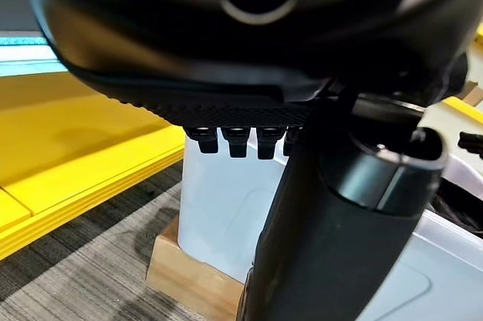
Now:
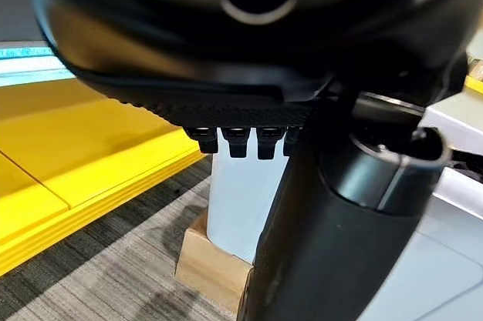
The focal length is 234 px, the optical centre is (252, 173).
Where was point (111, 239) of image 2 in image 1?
[79, 243]
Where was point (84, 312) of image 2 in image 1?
[48, 320]
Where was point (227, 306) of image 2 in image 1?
[199, 312]
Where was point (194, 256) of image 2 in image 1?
[164, 263]
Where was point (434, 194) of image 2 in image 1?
hidden
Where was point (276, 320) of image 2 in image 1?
on the gripper
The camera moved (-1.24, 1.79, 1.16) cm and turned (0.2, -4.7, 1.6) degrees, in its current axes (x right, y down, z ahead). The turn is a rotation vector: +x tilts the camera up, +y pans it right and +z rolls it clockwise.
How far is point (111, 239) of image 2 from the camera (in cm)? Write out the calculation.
Match in image 1: (79, 243)
Lens distortion: small
With the camera's turn undone = (79, 243) rotated by (-0.2, 4.7, -1.6) degrees = (109, 244)
Parallax in y = 244 - 239 = 5 px, too small to triangulate
Depth by eye: about 58.9 cm
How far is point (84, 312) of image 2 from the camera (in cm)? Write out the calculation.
Match in image 1: (48, 320)
Lens distortion: small
With the camera's turn undone = (48, 320) rotated by (-0.2, 4.7, -1.6) degrees = (83, 317)
Parallax in y = 317 - 312 = 5 px, too small to triangulate
Depth by eye: about 47.2 cm
